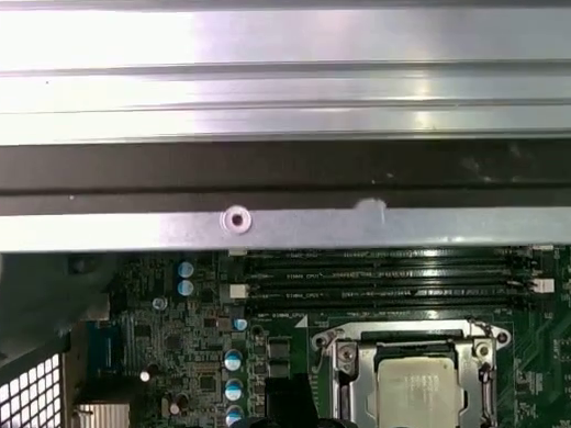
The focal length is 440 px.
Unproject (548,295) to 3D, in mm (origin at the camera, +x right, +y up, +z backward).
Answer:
(127, -40, -215)

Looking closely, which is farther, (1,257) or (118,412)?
(118,412)

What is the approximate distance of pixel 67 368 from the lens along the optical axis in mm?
183

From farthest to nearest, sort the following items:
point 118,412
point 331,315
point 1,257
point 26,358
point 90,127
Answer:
1. point 90,127
2. point 331,315
3. point 118,412
4. point 26,358
5. point 1,257

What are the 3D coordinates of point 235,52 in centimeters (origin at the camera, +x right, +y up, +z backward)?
(-2.9, 9.2, -24.8)

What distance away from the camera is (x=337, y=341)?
0.719 feet

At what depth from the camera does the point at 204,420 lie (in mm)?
217

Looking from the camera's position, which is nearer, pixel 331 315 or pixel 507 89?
pixel 331 315

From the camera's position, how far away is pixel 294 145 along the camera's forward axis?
2.92 inches

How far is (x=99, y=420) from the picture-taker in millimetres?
186

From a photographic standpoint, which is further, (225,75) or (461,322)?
(225,75)

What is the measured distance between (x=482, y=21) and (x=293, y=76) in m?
0.114

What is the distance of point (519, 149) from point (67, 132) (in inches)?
9.32

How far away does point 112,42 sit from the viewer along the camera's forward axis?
0.242 metres

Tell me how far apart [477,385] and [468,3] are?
21.2 cm

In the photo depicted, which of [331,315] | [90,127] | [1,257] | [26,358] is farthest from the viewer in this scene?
[90,127]

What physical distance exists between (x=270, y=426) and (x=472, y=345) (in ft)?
0.485

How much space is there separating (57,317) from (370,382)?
0.150 metres

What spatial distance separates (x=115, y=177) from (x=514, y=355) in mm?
229

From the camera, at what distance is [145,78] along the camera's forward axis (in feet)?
0.803

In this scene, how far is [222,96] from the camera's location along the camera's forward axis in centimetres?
24.9

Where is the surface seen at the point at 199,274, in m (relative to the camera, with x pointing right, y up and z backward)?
(-0.044, -0.031, -0.220)

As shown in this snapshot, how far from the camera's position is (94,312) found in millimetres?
192
